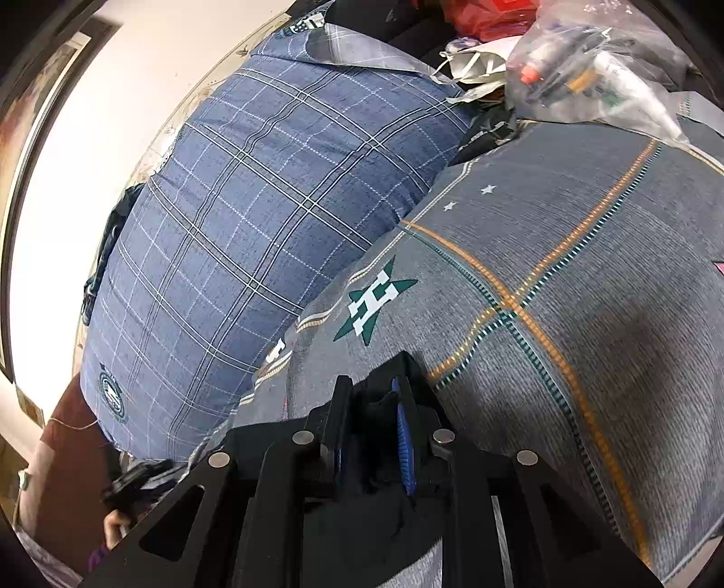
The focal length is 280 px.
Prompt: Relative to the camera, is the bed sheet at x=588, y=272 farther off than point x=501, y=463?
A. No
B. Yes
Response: B. Yes

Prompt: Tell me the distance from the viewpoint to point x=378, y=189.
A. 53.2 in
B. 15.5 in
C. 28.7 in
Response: B. 15.5 in

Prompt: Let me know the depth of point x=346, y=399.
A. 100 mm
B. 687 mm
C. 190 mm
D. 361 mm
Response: A. 100 mm

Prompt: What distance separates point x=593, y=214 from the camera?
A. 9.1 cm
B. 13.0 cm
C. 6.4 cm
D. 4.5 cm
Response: B. 13.0 cm

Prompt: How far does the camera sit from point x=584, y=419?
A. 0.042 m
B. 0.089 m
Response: B. 0.089 m

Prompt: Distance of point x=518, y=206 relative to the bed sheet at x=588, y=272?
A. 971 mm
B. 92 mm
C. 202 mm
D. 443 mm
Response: B. 92 mm

